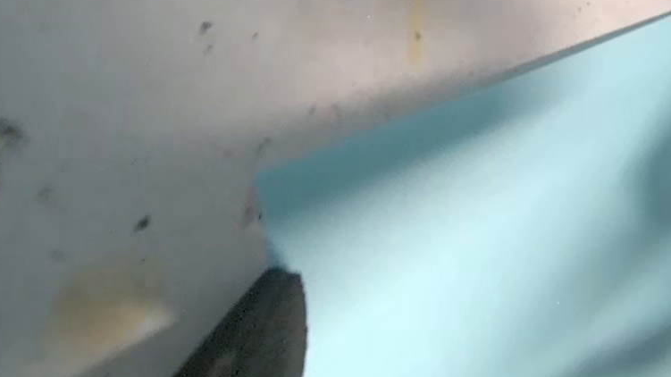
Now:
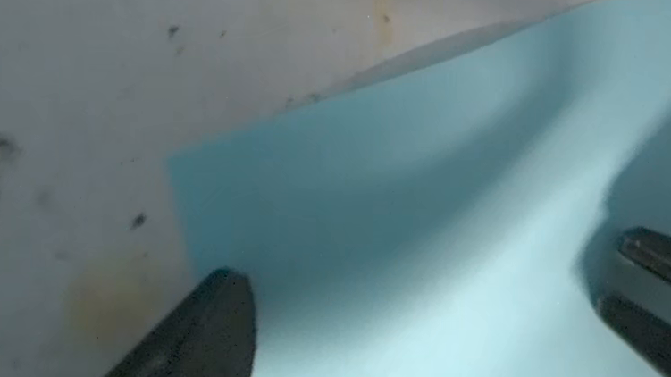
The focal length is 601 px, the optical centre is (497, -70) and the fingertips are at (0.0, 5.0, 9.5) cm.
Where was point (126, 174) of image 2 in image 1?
[136, 174]
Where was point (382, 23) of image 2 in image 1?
[414, 40]
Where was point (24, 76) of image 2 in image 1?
[44, 63]
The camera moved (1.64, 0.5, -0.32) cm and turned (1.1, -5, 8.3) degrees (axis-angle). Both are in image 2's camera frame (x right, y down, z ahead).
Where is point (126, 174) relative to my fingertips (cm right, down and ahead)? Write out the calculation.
In image 1: (136, 174)
Lens distortion: small
Corrected for the turn = (136, 174) rotated by (-1.1, 5, -8.3) degrees = (239, 221)
Parallax in x = 239 - 126 = 113 px
Pixels from centre = 239 - 497 = -258 px
Depth = (focal length × move right - pixels from centre × move ahead) / parallax = (601 × 1.64 - (-258) × (-0.32)) / 113 = (985.64 - 82.56) / 113 = 903.08 / 113 = 8.0 cm
Right of the camera ≈ -4.9 cm
Down from the camera ≈ 3.0 cm
Offset = (right, down, depth) - fingertips = (-4.9, 3.0, 8.0) - (0.0, 5.0, 9.5) = (-4.9, -2.0, -1.5) cm
If I closed now, would that point be between the fingertips? no
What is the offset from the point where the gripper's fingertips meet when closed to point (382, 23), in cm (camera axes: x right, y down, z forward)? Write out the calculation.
In image 1: (414, 40)
Lens distortion: small
Corrected for the turn = (414, 40) rotated by (-1.1, 5, -8.3) degrees = (484, 58)
Parallax in x = 484 - 382 = 102 px
Pixels from centre = 484 - 497 = -13 px
Depth = (focal length × move right - pixels from centre × move ahead) / parallax = (601 × 1.64 - (-13) × (-0.32)) / 102 = (985.64 - 4.16) / 102 = 981.48 / 102 = 9.6 cm
Right of the camera = (x - centre x) × depth / focal length = (382 - 497) × 9.6 / 601 = -1.8 cm
Down from the camera = (y - centre y) × depth / focal length = (23 - (-70)) × 9.6 / 601 = 1.5 cm
Offset = (right, down, depth) - fingertips = (-1.8, 1.5, 9.6) - (0.0, 5.0, 9.5) = (-1.8, -3.5, 0.1) cm
If I closed now, would that point be between the fingertips? no
